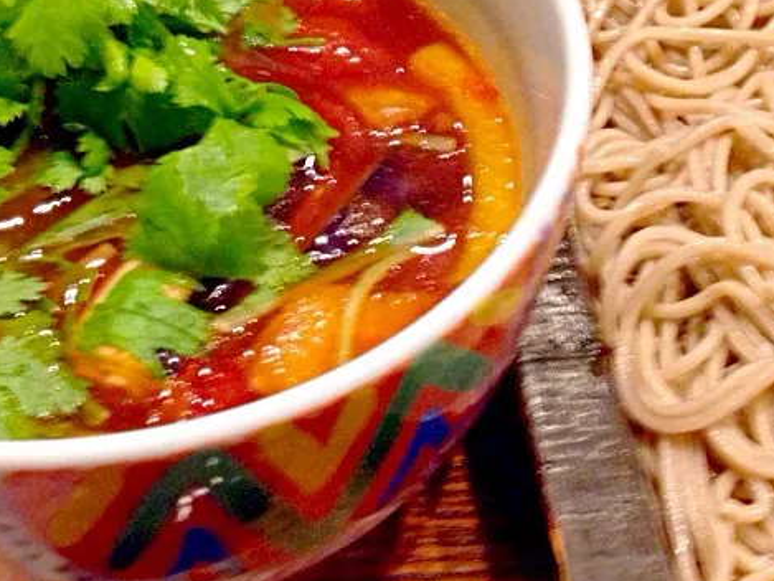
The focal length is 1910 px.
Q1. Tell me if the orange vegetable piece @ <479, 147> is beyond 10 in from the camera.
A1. Yes.

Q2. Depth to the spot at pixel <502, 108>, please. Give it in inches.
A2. 13.4 in.

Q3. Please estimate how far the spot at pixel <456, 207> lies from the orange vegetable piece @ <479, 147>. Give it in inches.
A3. 0.5 in.

